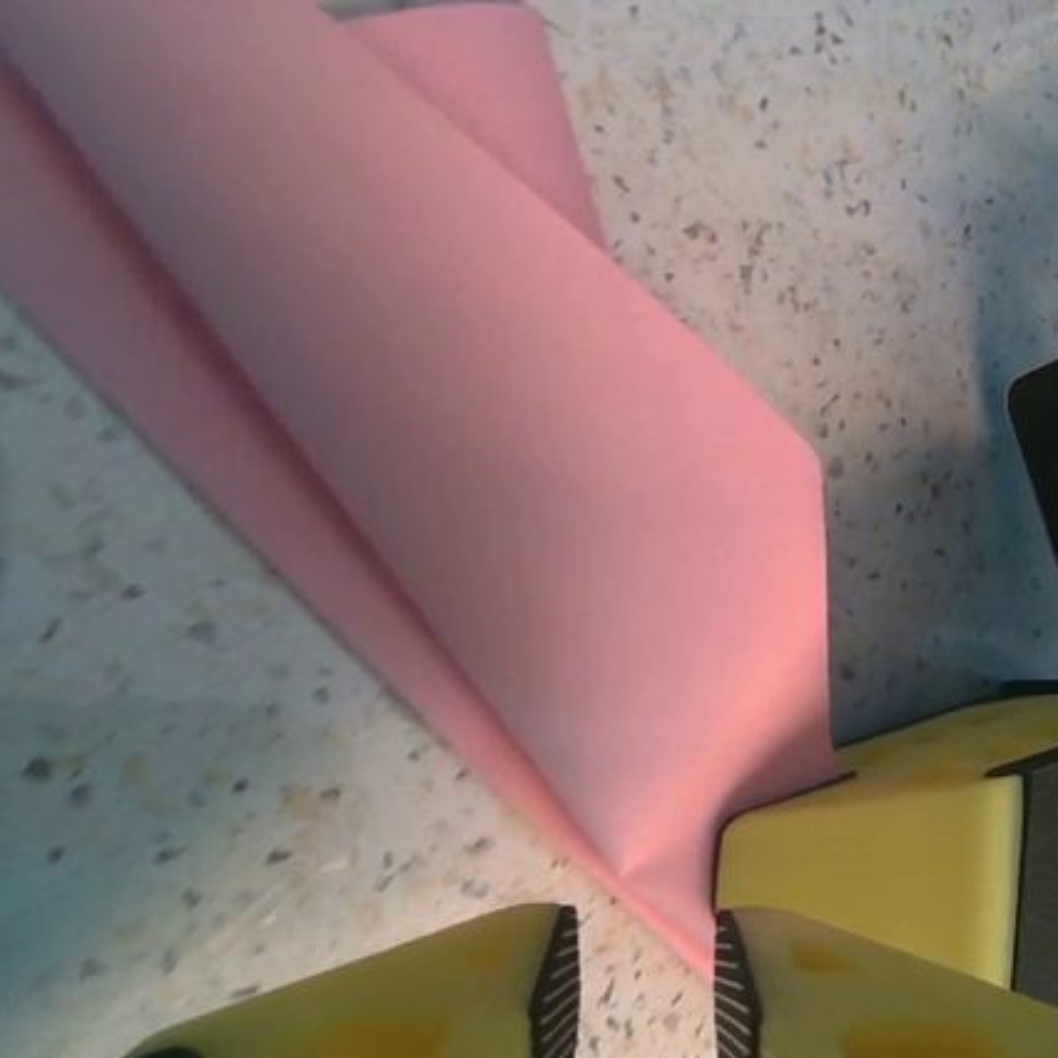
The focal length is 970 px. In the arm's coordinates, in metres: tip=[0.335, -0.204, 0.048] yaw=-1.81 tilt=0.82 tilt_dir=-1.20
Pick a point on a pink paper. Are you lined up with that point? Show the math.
Pink paper: pixel (299, 230)
Where the gripper would land if it went straight down: (452, 858)
Gap right in the picture ≈ -0.020 m
Gap up in the picture ≈ 0.073 m
Picture right, in the arm's axes = (cos(yaw), sin(yaw)) = (cos(-1.81), sin(-1.81)) = (-0.237, -0.972)
Picture up, in the arm's axes = (-sin(yaw), cos(yaw)) = (0.972, -0.237)
Move = gap right × picture right + gap up × picture up = -0.020 × (-0.237, -0.972) + 0.073 × (0.972, -0.237) = (0.076, 0.002) m
Target = tip + move = (0.335, -0.204) + (0.076, 0.002) = (0.411, -0.202) m
Length of the move = √(0.076² + 0.002²) = 0.076 m
Lined up (within 0.02 m)? 0.076 ≥ 0.02, so no
